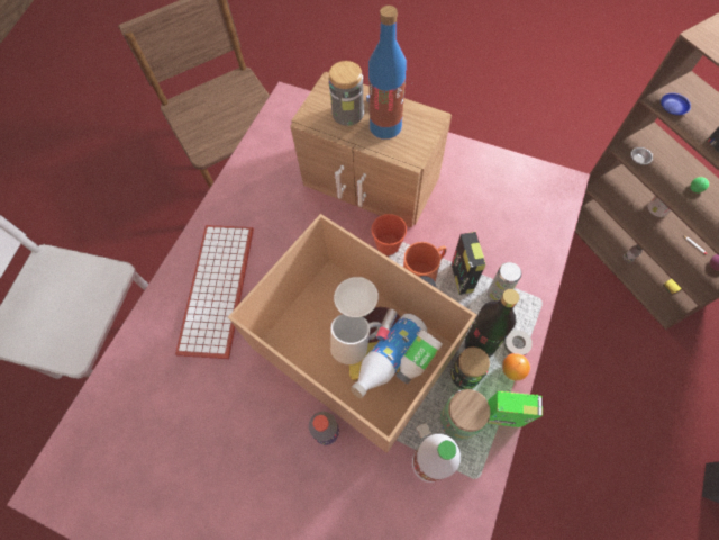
i need the depth for the jar at column 346, row 92
(in mm) Digits only. 1071
Depth of the can at column 504, row 280 from the viewer, in mm? Digits only. 1115
The bottle at column 436, row 458 is how far from the camera, in mm? Digits only. 854
Measure how far the bottle at column 436, row 458 and the can at column 504, row 280 are from each other. (in mm) Digits only. 442
Say which is more distant from the camera: the mug at column 351, row 334 or the point at column 408, row 224. point at column 408, row 224
